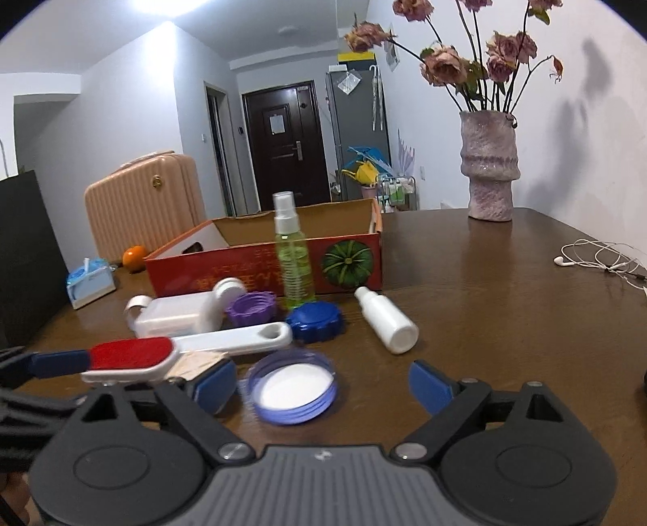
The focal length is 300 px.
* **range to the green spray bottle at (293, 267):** 0.312 metres
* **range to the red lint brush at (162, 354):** 0.241 metres
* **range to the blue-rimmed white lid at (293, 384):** 0.227 metres
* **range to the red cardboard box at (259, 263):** 0.355 metres
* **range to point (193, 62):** 2.463 metres
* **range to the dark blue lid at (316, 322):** 0.281 metres
